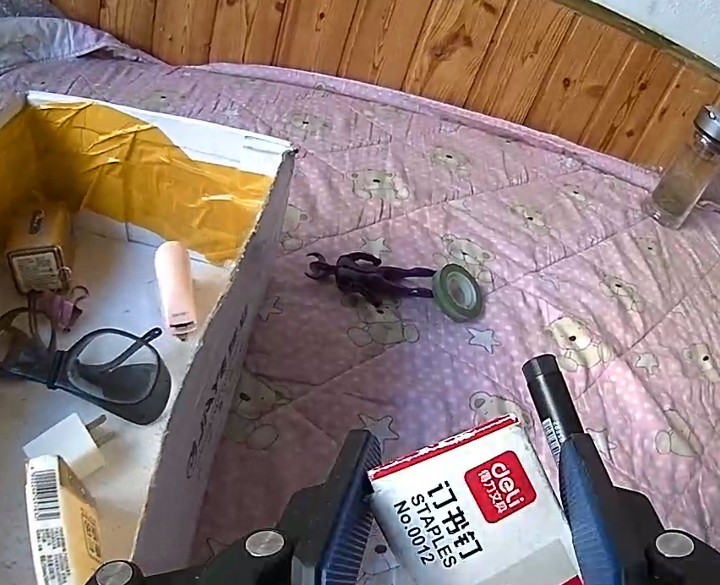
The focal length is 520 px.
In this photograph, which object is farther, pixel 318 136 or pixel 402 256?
pixel 318 136

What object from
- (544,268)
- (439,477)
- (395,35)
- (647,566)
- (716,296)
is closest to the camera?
(647,566)

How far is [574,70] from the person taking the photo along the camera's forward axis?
633 mm

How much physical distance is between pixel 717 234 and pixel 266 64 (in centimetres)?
73.5

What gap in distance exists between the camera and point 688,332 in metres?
0.475

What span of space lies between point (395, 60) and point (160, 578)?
679 mm

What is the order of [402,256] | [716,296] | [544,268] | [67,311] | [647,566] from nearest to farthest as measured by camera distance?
1. [647,566]
2. [67,311]
3. [402,256]
4. [544,268]
5. [716,296]

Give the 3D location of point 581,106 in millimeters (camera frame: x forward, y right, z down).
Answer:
(667, 309, -275)

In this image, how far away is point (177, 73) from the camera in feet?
2.053

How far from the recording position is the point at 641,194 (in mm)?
696

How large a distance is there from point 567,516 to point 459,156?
568 mm

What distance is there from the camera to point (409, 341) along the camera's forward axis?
39.1cm

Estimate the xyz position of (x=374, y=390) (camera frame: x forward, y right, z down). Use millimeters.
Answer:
(351, 9, 67)

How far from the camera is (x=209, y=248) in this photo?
389mm

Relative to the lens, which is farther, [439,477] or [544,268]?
[544,268]

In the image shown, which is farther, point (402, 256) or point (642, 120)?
point (642, 120)

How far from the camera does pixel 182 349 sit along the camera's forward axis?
1.122 feet

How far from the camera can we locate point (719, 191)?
2.356ft

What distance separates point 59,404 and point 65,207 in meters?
0.147

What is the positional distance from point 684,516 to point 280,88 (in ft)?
2.135

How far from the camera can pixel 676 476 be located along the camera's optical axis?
33.8 cm

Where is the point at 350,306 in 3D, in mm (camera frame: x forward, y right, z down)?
(403, -8, 11)

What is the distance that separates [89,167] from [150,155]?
59 mm
